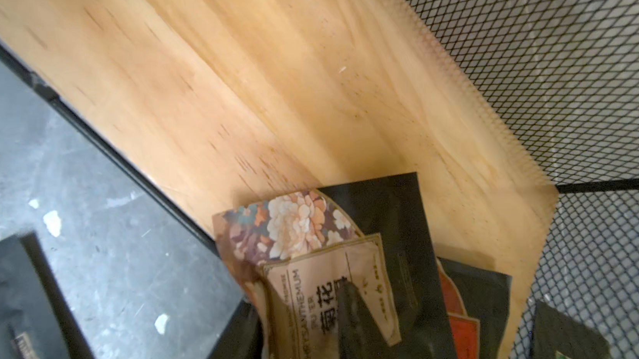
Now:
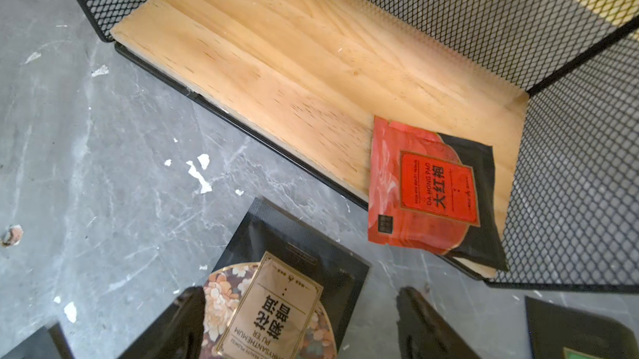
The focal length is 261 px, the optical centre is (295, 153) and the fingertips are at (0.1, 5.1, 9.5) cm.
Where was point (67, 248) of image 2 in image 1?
[50, 139]
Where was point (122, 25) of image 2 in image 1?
out of view
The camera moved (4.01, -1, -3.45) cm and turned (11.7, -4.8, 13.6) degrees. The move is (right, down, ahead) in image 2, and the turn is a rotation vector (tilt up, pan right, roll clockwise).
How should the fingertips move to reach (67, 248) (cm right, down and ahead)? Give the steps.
Match in image 1: (50, 139)
Lens distortion: small
Without the rotation = (50, 139) rotated by (-11.7, 4.8, -13.6) degrees = (91, 245)
Shift in x = 91 - 67 = 24 px
Pixels from centre = 91 - 295 = -204 px
Depth = (focal length * move right - pixels from centre * move ahead) / shift = (261 * 4.01 - (-204) * (-3.45)) / 24 = (1046.61 - 703.8) / 24 = 342.81 / 24 = 14.3 cm
Right of the camera: about -12.6 cm
Down from the camera: about 4.9 cm
Offset = (right, down, depth) - fingertips = (-12.6, 4.9, 14.3) - (0.1, 5.1, 9.5) = (-12.7, -0.2, 4.8) cm
Is that point where the fingertips would close? no
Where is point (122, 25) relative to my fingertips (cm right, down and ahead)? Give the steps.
Match in image 1: out of view, so can't triangulate
Estimated depth: about 18.1 cm
Right of the camera: about -12.1 cm
Down from the camera: about -8.3 cm
Offset = (right, down, depth) - fingertips = (-12.1, -8.3, 18.1) - (0.1, 5.1, 9.5) = (-12.2, -13.4, 8.6) cm
Is that point where the fingertips would close? no
